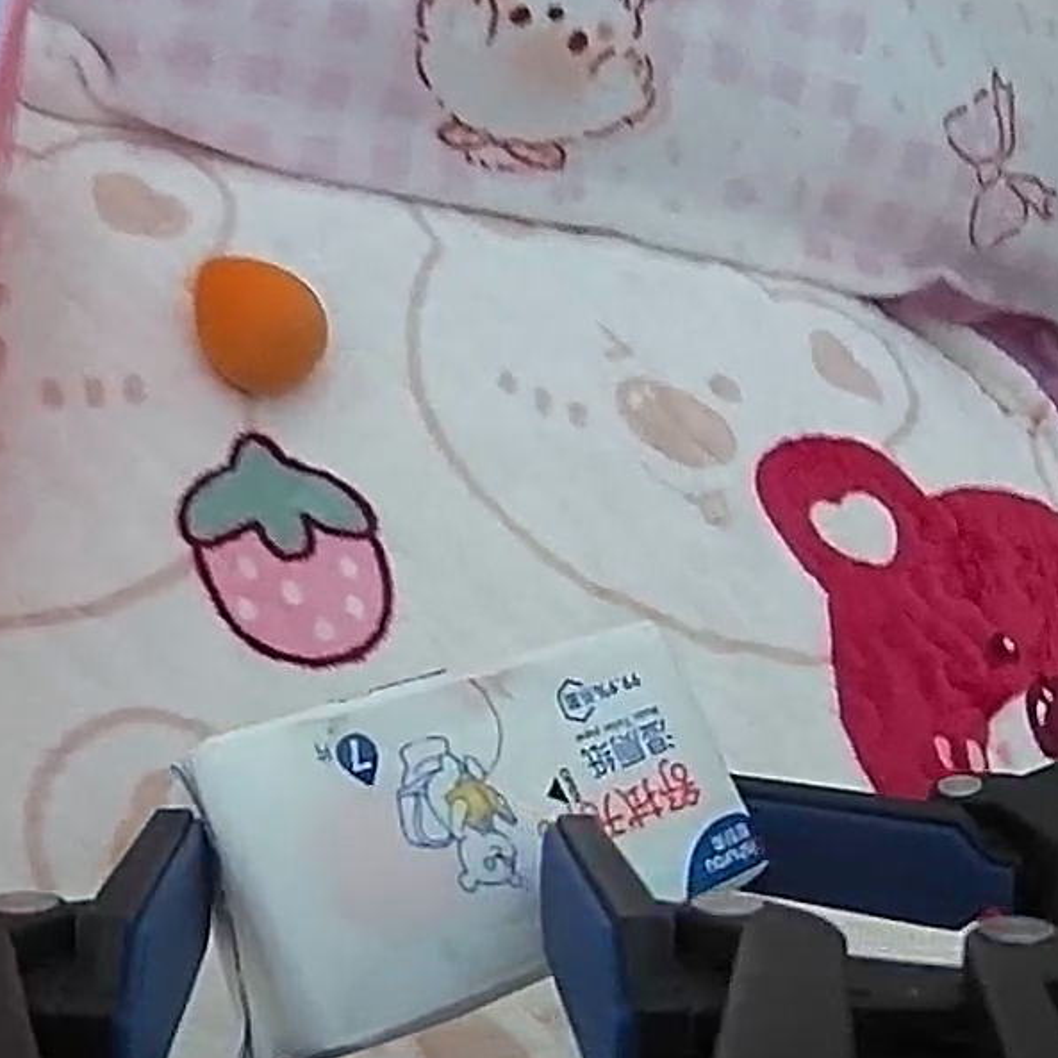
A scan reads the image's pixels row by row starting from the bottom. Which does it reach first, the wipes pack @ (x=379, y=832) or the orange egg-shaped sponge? the wipes pack
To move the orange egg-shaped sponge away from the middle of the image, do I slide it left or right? left
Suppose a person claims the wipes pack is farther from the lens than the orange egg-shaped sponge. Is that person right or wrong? wrong
